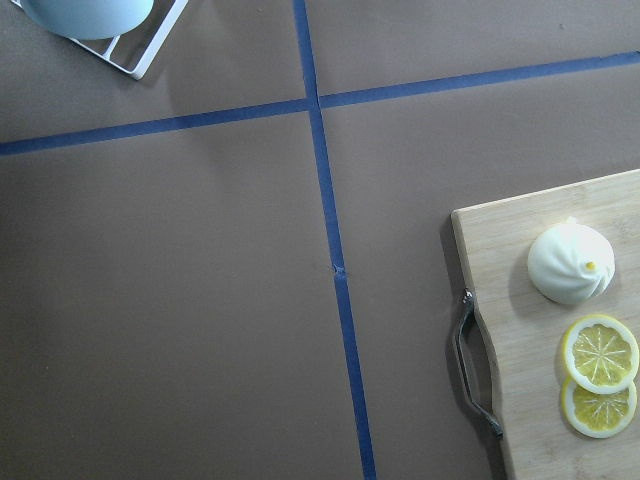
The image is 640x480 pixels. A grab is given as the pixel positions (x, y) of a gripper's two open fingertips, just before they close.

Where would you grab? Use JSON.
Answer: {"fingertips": [[560, 317], [567, 211]]}

